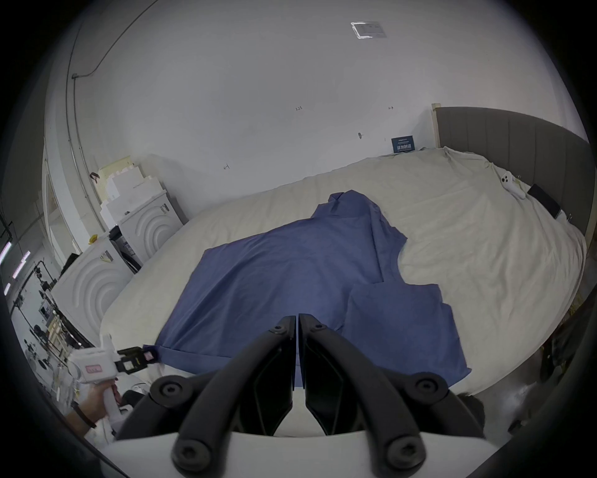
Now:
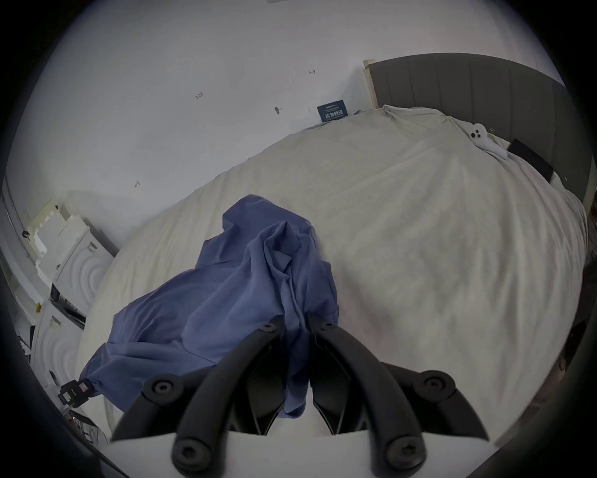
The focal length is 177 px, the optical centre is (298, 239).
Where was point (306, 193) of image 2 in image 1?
[390, 201]
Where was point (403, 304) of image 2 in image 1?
[444, 256]
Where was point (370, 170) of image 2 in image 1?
[430, 194]
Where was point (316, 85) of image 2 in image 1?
[392, 119]
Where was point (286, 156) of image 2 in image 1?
[369, 175]
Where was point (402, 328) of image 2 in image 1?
[443, 264]
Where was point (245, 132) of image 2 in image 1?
[331, 148]
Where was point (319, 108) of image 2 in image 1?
[393, 140]
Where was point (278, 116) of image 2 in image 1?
[359, 140]
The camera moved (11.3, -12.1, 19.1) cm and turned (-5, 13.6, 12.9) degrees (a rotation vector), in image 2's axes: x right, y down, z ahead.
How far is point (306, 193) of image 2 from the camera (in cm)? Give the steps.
Same point in image 1: (390, 201)
Lens distortion: too large to triangulate
Depth by eye ≈ 36.0 cm
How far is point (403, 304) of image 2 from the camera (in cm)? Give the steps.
Same point in image 1: (444, 256)
Lens distortion: too large to triangulate
Depth by eye ≈ 15.7 cm
